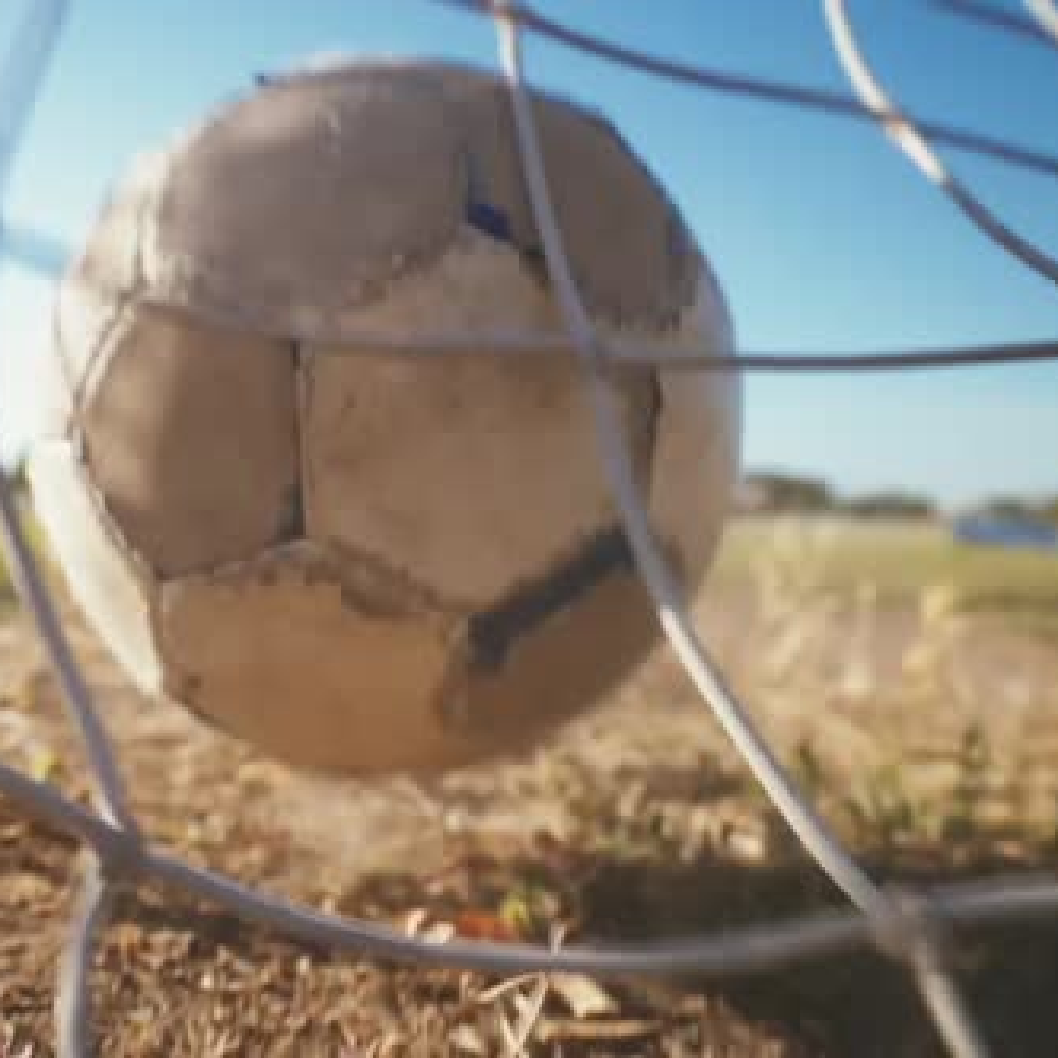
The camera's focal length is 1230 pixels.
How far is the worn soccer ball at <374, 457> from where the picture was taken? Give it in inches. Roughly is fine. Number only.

14

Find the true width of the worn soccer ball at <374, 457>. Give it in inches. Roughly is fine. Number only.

8

